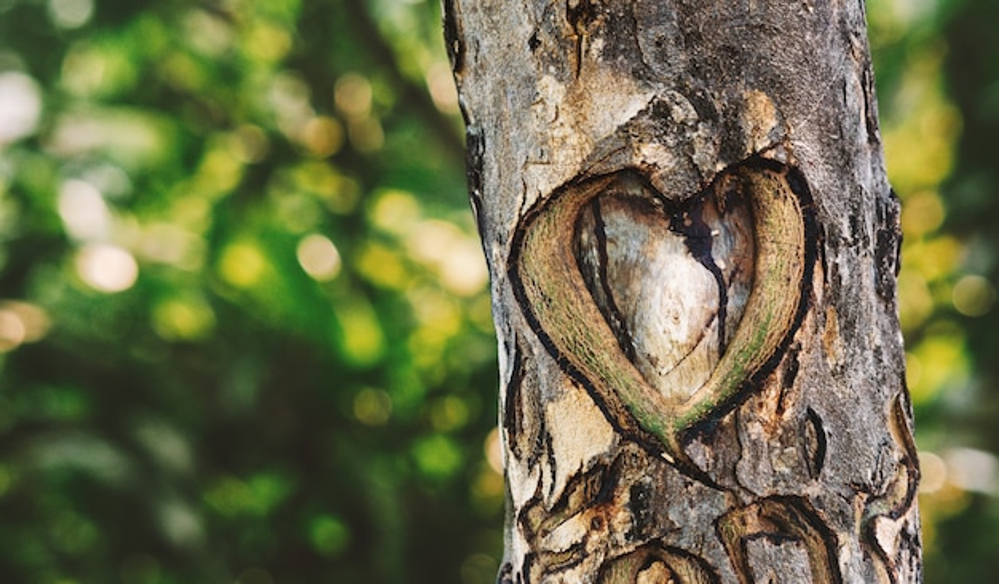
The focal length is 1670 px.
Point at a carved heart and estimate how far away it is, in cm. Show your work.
Pixel: (640, 313)
Edges: (535, 332), (809, 246)
Size in pixels = √((809 − 535)² + (332 − 246)²) = 287 px
True size ≈ 13.0 cm
Depth = focal length × true size / size in pixels = 1670 × 13.0 / 287 = 75.6 cm
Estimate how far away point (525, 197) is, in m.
0.759
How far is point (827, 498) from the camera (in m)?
0.749
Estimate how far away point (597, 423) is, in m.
0.751
